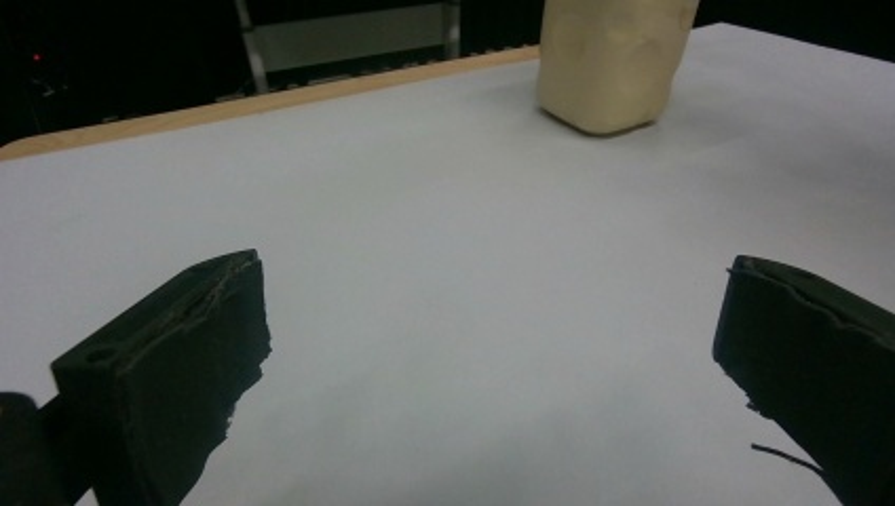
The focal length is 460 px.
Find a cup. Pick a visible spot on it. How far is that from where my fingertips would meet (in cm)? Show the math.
Where the fingertips would meet: at (486, 283), depth ≈ 11.4 cm
Cup: at (615, 55), depth ≈ 30.0 cm
Ahead = object depth − fingertip depth = 30.0 − 11.4 = 18.6 cm
Right of the fingertips ≈ 10.1 cm
Down from the fingertips ≈ -13.8 cm
Straight-line distance = √(ahead² + right² + down²) = √(18.6² + 10.1² + (-13.8)²) = 25.3 cm
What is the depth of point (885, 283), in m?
0.222
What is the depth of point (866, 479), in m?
0.062
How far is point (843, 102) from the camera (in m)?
0.395
